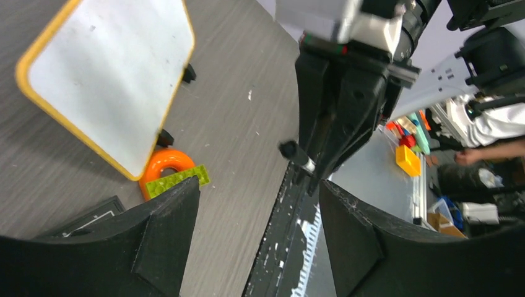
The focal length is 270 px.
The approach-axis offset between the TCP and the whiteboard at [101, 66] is 164 millimetres.
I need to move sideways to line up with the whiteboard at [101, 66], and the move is 166 millimetres left.
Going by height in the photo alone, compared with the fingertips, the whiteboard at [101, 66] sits higher.
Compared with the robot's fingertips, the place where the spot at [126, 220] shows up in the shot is lower.
